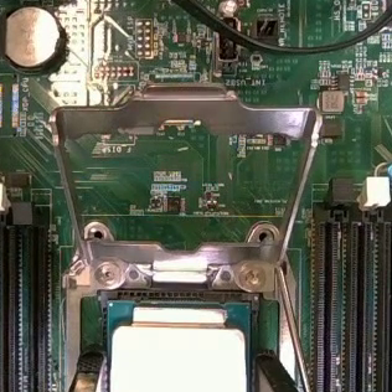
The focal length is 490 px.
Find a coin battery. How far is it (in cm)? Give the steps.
Position in the image: (33, 38)
Opposite edges: (35, 7), (35, 75)
Size in the image = 75 - 7 = 68 px
Actual size ≈ 2.2 cm
Distance from the camera = focal length × actual size / size in the image = 490 × 2.2 / 68 = 15.9 cm
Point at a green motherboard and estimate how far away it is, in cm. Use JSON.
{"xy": [113, 61], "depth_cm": 16.6}
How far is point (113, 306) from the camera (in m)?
0.160
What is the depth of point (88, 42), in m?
0.166
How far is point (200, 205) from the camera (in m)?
0.164
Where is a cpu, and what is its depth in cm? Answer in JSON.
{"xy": [179, 391], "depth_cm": 15.2}
